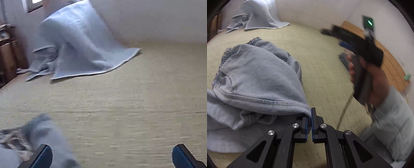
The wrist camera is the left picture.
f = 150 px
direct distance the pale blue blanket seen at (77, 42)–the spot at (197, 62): 70.6 centimeters
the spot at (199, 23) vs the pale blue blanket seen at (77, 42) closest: the pale blue blanket seen at (77, 42)
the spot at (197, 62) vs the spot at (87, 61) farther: the spot at (87, 61)
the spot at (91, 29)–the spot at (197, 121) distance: 86.7 centimeters
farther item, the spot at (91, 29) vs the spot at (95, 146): the spot at (91, 29)
